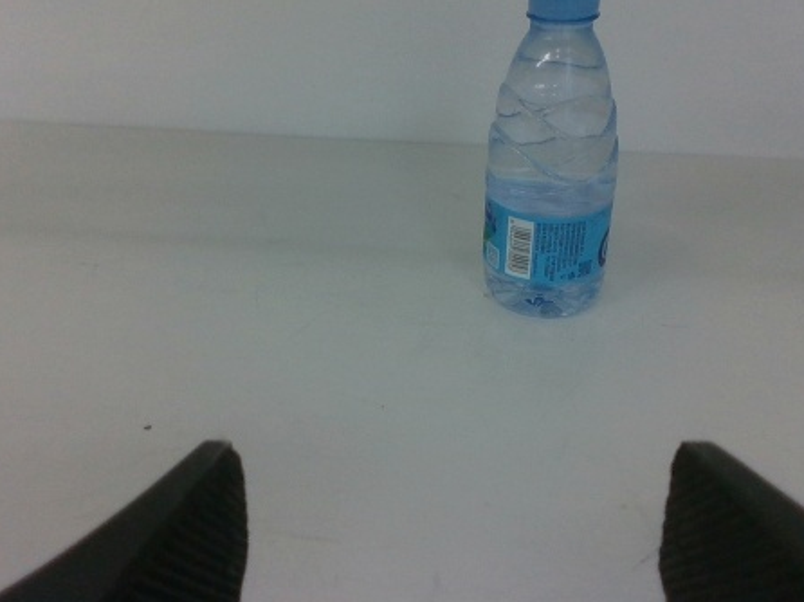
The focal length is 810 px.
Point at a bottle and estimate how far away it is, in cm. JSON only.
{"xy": [550, 175], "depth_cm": 38.3}
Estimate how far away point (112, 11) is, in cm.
62.8
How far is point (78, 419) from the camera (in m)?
0.361
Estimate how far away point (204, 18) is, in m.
0.621
